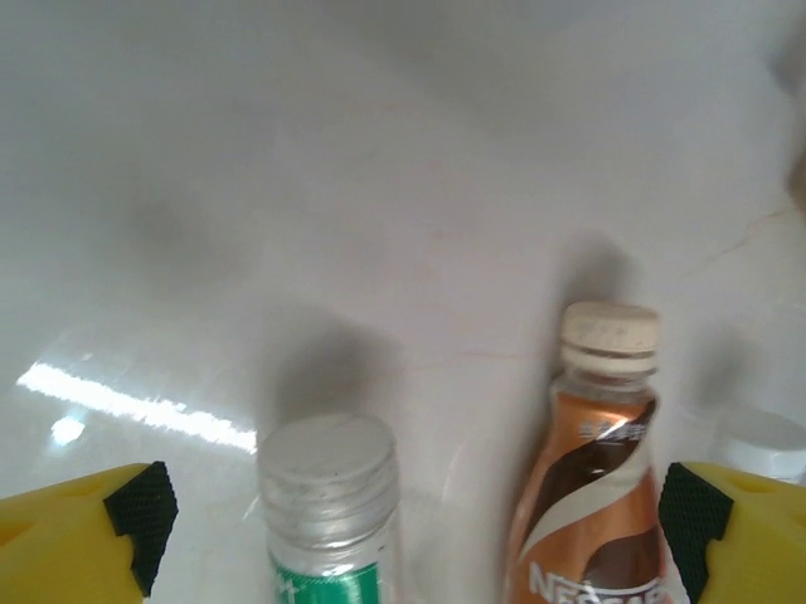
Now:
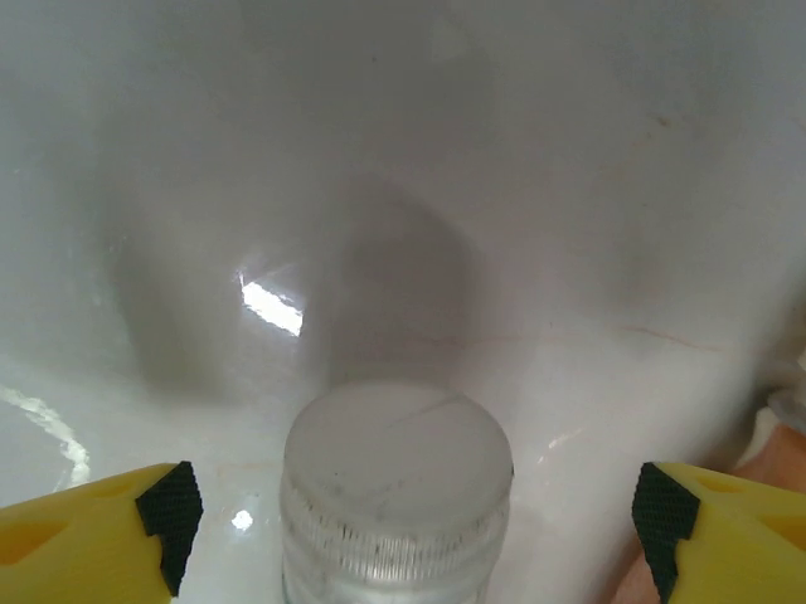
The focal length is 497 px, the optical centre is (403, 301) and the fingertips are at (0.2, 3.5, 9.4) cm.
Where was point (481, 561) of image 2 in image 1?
[383, 498]
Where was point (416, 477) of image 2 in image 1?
[337, 455]
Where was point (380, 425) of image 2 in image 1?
[314, 435]
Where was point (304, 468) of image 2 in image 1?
[272, 465]
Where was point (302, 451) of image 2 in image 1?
[270, 458]
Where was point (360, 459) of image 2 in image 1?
[304, 454]
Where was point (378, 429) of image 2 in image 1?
[313, 438]
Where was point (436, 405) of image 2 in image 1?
[345, 421]
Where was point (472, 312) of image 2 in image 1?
[361, 363]
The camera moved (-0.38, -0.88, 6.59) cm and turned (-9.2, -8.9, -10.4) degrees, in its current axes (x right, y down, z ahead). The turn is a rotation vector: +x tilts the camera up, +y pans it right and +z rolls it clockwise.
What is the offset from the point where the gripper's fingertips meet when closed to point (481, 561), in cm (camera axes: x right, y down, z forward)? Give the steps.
Same point in image 1: (383, 498)
Lens distortion: small
With the camera's turn undone = (383, 498) rotated by (9.2, 8.9, 10.4) degrees = (433, 411)
Shift in y = 411 − 561 = -150 px
Pixels from centre = 411 − 301 = 110 px
Depth = (focal length × move down − pixels from centre × move ahead) ÷ shift = (497 × (-0.88) − 110 × 6.59) ÷ (-150) = (-437.36 − 724.9) ÷ (-150) = -1162.26 ÷ (-150) = 7.7 cm
Right of the camera = (x − centre x) × depth ÷ focal length = (481 − 403) × 7.7 ÷ 497 = 1.2 cm
Down from the camera = (y − centre y) × depth ÷ focal length = (561 − 301) × 7.7 ÷ 497 = 4.0 cm
Offset = (right, down, depth) − fingertips = (1.2, 4.0, 7.7) − (0.2, 3.5, 9.4) = (1.0, 0.5, -1.7) cm
Between the fingers? yes
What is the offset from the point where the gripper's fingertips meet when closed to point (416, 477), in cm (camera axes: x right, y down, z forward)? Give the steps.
Same point in image 1: (337, 455)
Lens distortion: small
With the camera's turn undone = (337, 455) rotated by (9.2, 8.9, 10.4) degrees = (397, 363)
Shift in y = 363 − 477 = -114 px
Pixels from centre = 363 − 301 = 62 px
Depth = (focal length × move down − pixels from centre × move ahead) ÷ shift = (497 × (-0.88) − 62 × 6.59) ÷ (-114) = (-437.36 − 408.58) ÷ (-114) = -845.94 ÷ (-114) = 7.4 cm
Right of the camera = (x − centre x) × depth ÷ focal length = (416 − 403) × 7.4 ÷ 497 = 0.2 cm
Down from the camera = (y − centre y) × depth ÷ focal length = (477 − 301) × 7.4 ÷ 497 = 2.6 cm
Offset = (right, down, depth) − fingertips = (0.2, 2.6, 7.4) − (0.2, 3.5, 9.4) = (0.0, -0.9, -2.0) cm
Between the fingers? maybe
